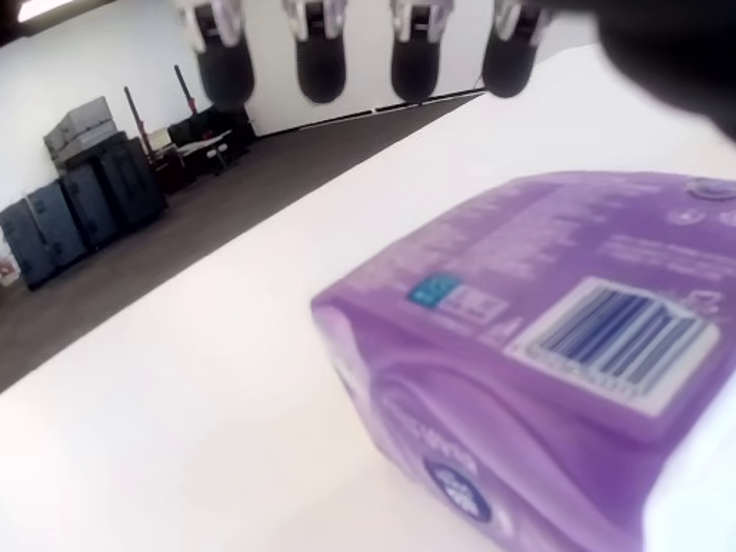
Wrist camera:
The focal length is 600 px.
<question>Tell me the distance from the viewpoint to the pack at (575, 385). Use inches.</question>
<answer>3.4 inches</answer>
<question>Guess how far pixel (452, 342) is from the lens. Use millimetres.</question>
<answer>114 millimetres</answer>
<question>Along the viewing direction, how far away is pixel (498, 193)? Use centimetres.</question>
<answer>17.0 centimetres</answer>
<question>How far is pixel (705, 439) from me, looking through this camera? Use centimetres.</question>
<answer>6.8 centimetres</answer>
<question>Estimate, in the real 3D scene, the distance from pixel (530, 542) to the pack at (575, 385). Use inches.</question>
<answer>1.7 inches</answer>
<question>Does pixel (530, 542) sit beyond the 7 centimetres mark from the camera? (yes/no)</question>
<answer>yes</answer>
